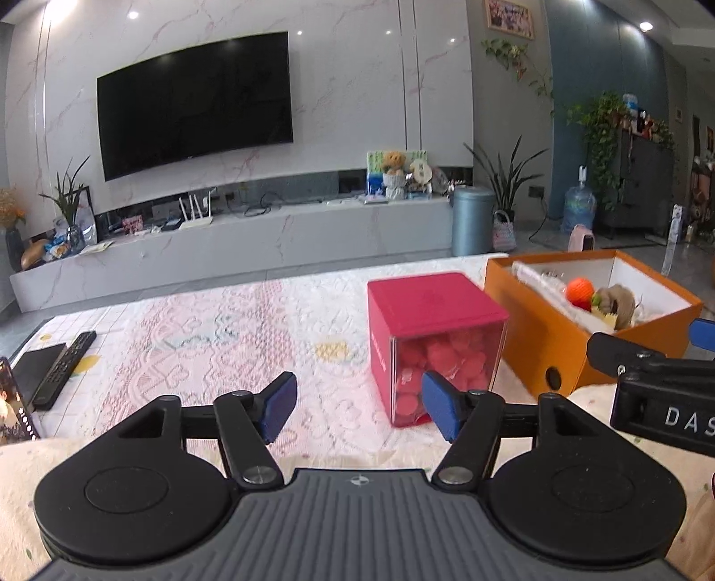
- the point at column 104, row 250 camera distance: 59.2 in
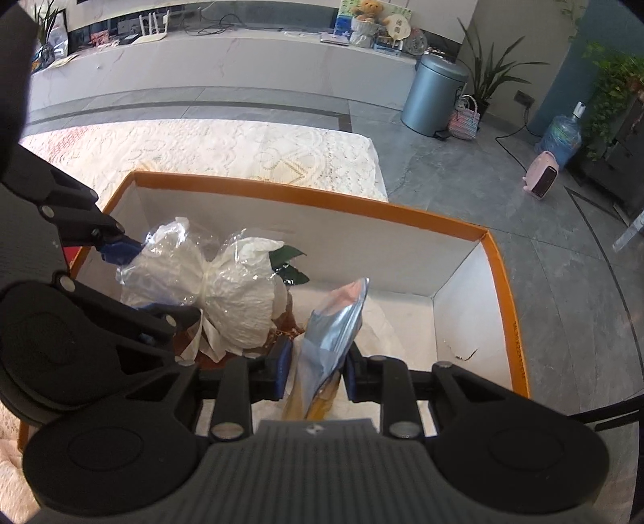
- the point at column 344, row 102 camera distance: 55.0 in
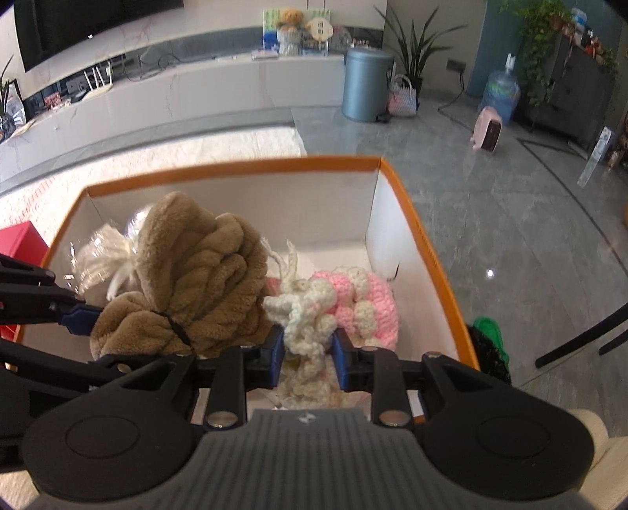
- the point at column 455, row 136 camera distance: 55.8 in
